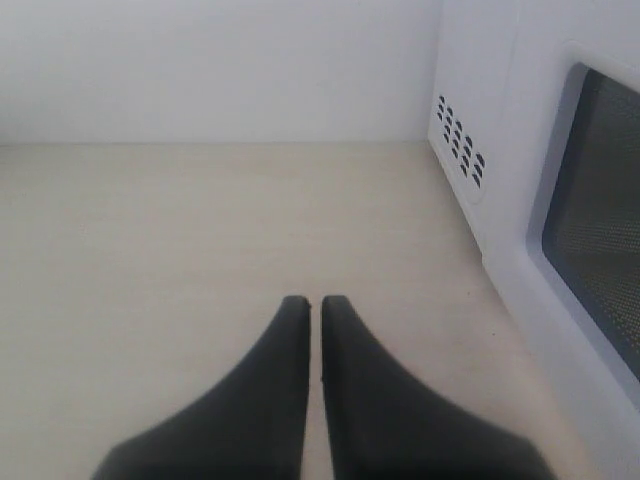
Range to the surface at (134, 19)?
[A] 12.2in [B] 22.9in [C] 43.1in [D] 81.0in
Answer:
[B]
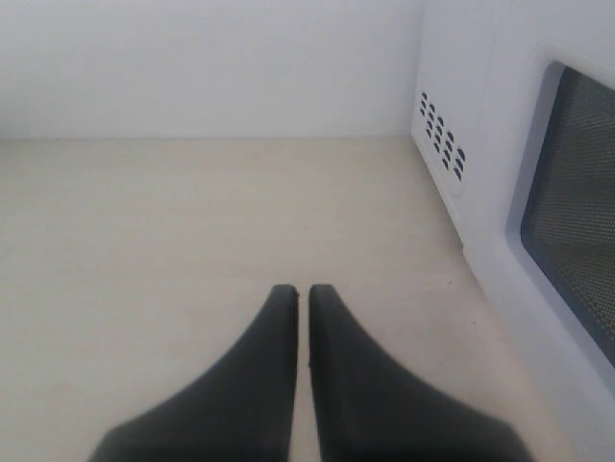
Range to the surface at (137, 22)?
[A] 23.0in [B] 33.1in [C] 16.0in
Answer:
[A]
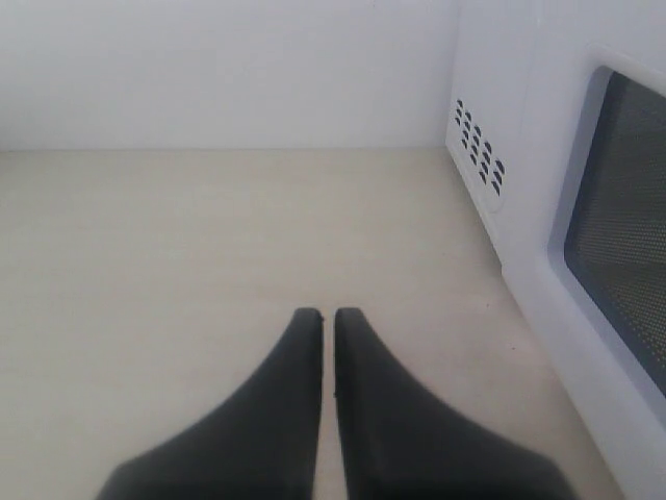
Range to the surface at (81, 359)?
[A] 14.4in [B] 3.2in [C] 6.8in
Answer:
[A]
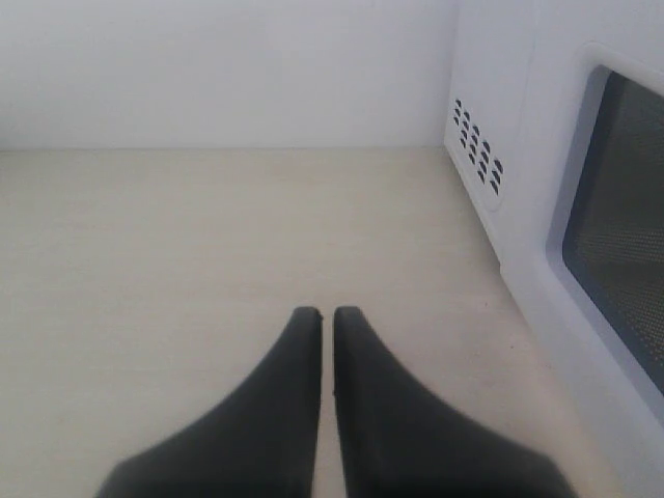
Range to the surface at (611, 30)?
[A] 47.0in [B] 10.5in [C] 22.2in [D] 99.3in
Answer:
[B]
